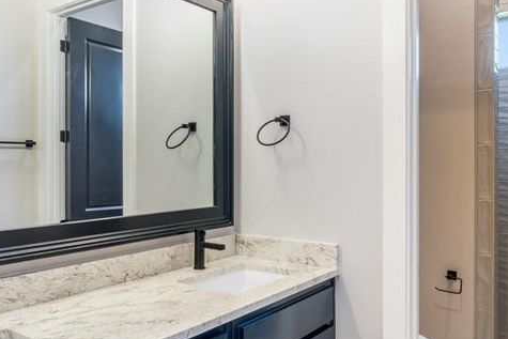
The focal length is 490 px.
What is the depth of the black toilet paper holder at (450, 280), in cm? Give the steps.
Opposite edges: (433, 287), (463, 287)
Physical size ≈ 15.4 cm
Size in the image = 463 − 433 = 30 px
Distance from the camera = focal length × physical size ÷ size in the image = 490 × 15.4 ÷ 30 = 251.5 cm
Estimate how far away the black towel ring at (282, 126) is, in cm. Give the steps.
Opposite edges: (255, 140), (291, 122)
Physical size ≈ 16.8 cm
Size in the image = √((291 − 255)² + (140 − 122)²) = 40 px
Distance from the camera = focal length × physical size ÷ size in the image = 490 × 16.8 ÷ 40 = 205.8 cm
